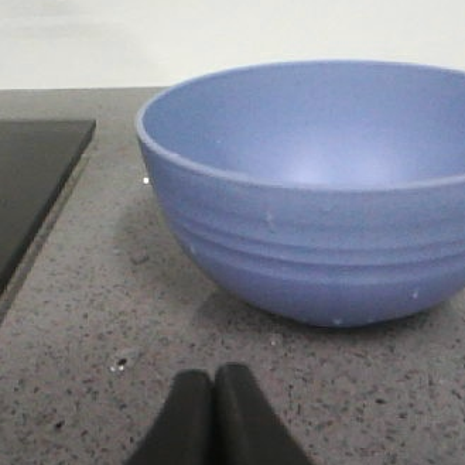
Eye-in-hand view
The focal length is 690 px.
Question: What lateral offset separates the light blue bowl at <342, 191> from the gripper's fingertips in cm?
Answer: Right by 3.4 cm.

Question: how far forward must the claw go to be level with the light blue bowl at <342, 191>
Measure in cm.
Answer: 8.0 cm.

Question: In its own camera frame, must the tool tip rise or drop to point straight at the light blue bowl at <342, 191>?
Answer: Up.

